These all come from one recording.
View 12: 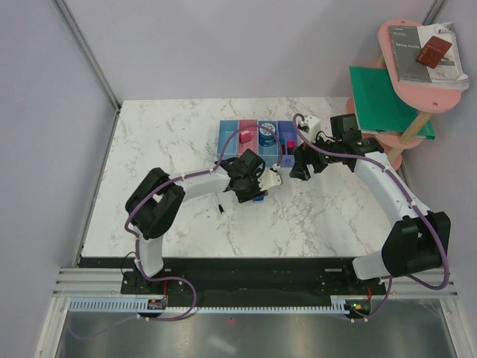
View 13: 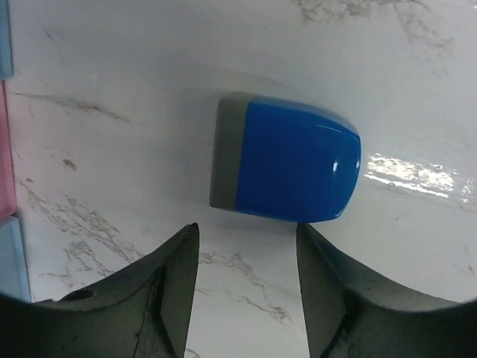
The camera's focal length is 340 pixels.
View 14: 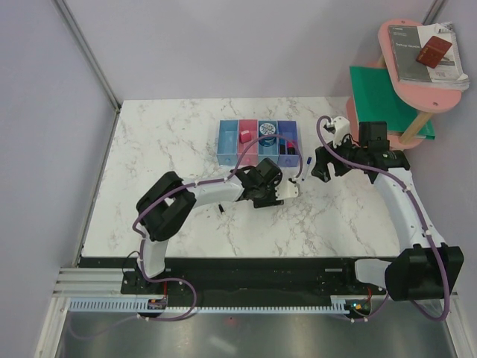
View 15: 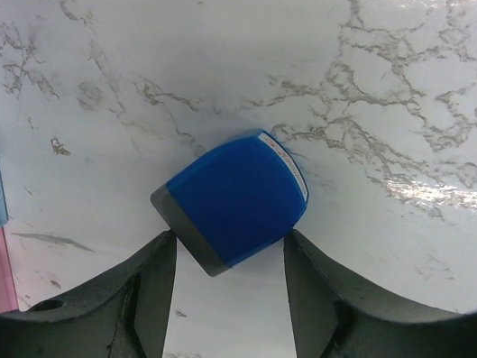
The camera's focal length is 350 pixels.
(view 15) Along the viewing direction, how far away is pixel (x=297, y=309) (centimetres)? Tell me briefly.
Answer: About 11.9 cm.
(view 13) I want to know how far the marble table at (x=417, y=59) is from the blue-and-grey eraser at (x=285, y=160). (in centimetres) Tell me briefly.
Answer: Best guess: 5.8 cm.
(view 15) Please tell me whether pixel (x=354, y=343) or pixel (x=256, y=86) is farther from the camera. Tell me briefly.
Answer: I'd go with pixel (x=256, y=86).
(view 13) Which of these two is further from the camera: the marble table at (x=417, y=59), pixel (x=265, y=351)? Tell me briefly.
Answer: Pixel (x=265, y=351) sits farther back.
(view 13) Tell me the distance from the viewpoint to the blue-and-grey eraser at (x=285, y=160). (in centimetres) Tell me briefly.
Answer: Roughly 11.9 cm from the viewpoint.
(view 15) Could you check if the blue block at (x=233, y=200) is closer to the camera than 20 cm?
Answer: Yes.
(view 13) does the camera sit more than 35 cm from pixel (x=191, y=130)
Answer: No.
